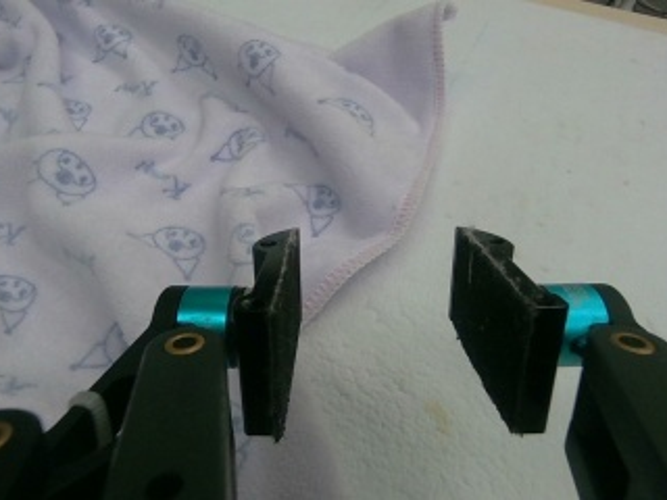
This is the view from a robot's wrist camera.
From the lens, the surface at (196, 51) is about 8.9 in away.
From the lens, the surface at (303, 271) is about 6.5 in away.
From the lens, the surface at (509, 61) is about 10.6 in away.
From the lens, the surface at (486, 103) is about 9.6 in away.
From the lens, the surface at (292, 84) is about 8.0 in away.
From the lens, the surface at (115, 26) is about 9.6 in away.
